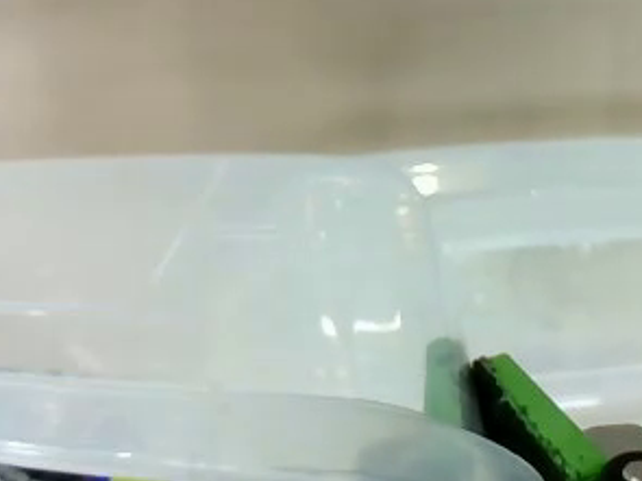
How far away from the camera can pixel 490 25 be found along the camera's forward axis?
299mm

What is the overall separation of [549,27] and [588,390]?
0.211 meters

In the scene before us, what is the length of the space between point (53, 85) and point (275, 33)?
0.099 metres

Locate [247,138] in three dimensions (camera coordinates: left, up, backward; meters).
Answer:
(0.032, 0.042, -0.330)

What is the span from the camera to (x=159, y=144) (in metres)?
0.332

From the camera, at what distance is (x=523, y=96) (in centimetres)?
31.6

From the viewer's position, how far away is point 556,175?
28.9 cm

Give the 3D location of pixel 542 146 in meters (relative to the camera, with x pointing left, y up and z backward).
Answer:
(-0.092, 0.039, -0.320)

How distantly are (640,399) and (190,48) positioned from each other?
0.304 metres

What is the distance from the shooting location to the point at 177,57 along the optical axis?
312 mm

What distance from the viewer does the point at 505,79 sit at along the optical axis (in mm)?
313

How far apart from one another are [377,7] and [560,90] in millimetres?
84

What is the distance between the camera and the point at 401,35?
0.304 m

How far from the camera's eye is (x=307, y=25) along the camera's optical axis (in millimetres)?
302

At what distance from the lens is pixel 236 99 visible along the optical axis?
1.056ft

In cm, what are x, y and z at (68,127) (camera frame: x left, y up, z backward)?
(11.1, 4.7, -33.1)
